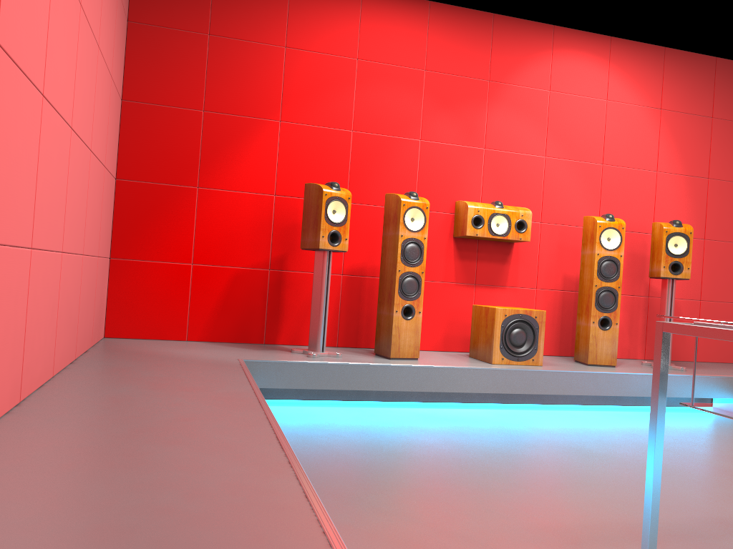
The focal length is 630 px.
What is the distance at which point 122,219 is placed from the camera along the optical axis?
13.1 feet

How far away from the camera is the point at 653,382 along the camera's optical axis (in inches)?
60.4

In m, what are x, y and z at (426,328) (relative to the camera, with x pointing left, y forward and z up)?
(-0.43, 4.54, -0.39)

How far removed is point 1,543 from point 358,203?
353 centimetres

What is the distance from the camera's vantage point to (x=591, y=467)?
8.84ft

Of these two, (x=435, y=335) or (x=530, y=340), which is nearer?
(x=530, y=340)

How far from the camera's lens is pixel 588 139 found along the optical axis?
4.88 metres

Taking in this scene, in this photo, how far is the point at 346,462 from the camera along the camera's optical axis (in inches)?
99.0

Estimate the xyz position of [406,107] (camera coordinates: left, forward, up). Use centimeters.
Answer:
(-28, 449, 118)

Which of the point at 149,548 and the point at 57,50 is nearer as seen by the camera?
the point at 149,548

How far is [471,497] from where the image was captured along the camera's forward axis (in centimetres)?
220

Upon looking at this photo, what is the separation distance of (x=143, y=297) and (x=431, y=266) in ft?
6.45

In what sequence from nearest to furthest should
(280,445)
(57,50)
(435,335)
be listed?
(280,445) → (57,50) → (435,335)

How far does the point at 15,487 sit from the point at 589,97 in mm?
4688

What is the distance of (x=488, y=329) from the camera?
409cm

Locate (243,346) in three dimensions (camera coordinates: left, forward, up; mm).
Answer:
(787, 4047, -459)

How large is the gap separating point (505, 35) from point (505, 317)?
2148 millimetres

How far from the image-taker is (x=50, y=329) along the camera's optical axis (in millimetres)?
2421

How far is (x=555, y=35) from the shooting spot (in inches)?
189

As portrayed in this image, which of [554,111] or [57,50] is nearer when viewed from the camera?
[57,50]

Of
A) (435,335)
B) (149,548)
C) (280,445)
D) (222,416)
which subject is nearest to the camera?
(149,548)

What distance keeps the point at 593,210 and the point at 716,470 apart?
252cm

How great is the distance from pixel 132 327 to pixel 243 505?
9.83ft
